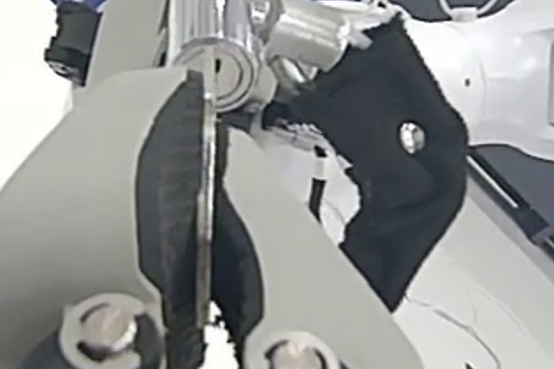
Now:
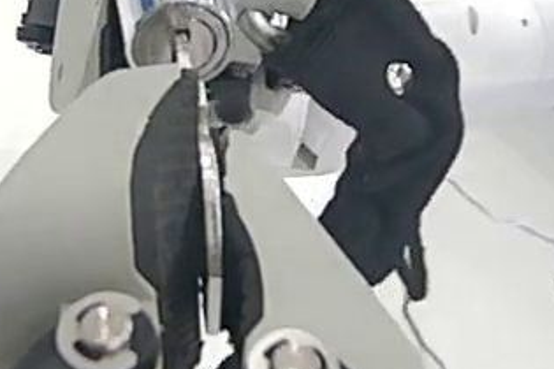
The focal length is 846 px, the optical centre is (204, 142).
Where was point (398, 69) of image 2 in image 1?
[411, 129]
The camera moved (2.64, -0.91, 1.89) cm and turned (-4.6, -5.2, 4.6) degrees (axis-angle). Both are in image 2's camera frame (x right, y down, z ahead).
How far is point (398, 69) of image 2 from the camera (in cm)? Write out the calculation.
Same point in image 1: (411, 129)
Lens distortion: small
Corrected for the turn = (411, 129) rotated by (4.6, 5.2, -4.6) degrees = (491, 39)
Disparity in x = 491 - 398 = 93 px
Pixels from centre = 491 - 204 = 287 px
Depth = (focal length * move right - pixels from centre * move ahead) / disparity = (846 * 2.64 - 287 * 1.89) / 93 = (2233.44 - 542.43) / 93 = 1691.01 / 93 = 18.2 cm
